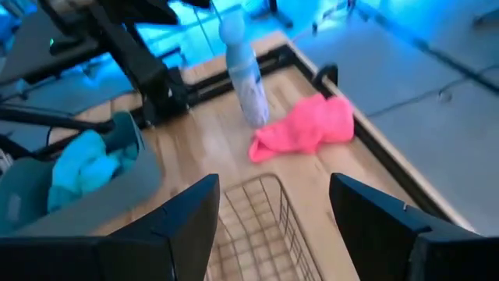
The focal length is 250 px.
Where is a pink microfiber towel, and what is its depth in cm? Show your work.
Pixel: (317, 123)
Endpoints: (250, 146), (352, 110)
Size in pixels = sqrt((352 - 250)^2 + (146 - 110)^2) = 108 px
Real size: about 22.8 cm
Distance from the camera = focal length * real size / size in pixels = 250 * 22.8 / 108 = 52.8 cm
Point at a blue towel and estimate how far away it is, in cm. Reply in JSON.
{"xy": [86, 168], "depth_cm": 45.0}
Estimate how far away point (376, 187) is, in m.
0.455
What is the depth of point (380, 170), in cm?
47.2
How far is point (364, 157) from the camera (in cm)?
49.5
